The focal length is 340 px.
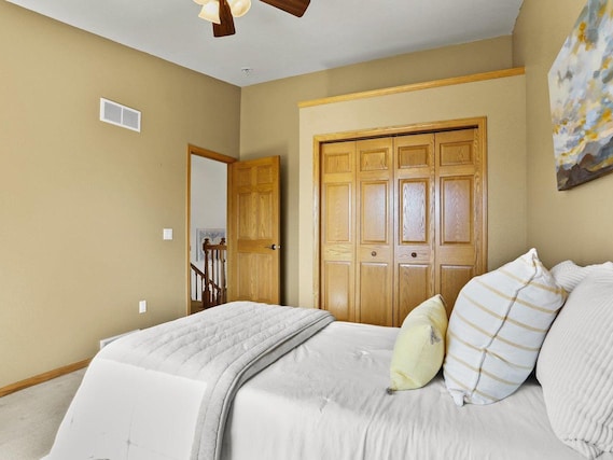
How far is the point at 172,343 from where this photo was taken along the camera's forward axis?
150 cm

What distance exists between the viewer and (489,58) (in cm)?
338

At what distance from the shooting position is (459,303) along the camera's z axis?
125 cm

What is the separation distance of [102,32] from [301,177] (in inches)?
86.7

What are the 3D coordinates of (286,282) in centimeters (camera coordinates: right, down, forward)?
(-26, 67, 433)

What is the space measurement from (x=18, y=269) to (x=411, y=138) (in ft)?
11.1

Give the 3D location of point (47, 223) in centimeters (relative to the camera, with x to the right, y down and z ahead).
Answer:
(-207, -5, 277)

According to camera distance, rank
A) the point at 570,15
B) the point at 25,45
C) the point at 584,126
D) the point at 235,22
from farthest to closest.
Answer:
the point at 235,22
the point at 25,45
the point at 570,15
the point at 584,126

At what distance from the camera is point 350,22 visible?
309 centimetres

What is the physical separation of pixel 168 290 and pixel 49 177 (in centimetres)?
155

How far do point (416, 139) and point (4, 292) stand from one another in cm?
353

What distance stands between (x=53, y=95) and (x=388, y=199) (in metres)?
2.98

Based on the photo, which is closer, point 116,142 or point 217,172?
point 116,142

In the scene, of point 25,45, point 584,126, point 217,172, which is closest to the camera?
point 584,126

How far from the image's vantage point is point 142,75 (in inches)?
137

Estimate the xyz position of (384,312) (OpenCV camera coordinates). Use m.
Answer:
(0.75, 0.80, 3.29)

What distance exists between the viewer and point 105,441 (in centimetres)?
136

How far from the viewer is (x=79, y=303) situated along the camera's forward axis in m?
2.96

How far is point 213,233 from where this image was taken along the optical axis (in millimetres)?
6783

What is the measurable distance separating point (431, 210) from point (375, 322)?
1195 mm

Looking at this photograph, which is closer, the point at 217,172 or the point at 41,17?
the point at 41,17

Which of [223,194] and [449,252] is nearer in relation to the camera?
[449,252]

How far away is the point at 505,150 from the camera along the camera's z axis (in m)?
2.80
